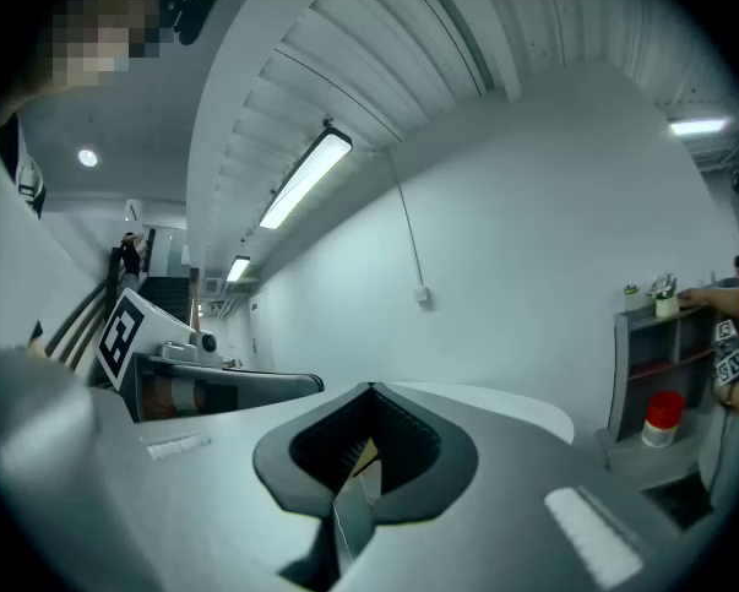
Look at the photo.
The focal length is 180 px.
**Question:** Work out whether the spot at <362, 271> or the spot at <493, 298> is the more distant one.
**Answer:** the spot at <362, 271>

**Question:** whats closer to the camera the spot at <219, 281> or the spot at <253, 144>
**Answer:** the spot at <253, 144>

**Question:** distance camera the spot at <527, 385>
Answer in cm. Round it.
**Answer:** 73cm

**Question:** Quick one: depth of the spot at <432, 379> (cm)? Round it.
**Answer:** 111cm

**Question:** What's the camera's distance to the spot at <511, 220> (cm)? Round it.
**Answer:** 79cm

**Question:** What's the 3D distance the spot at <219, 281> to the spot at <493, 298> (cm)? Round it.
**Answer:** 441cm

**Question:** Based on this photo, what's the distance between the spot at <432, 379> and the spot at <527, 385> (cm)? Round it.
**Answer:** 57cm

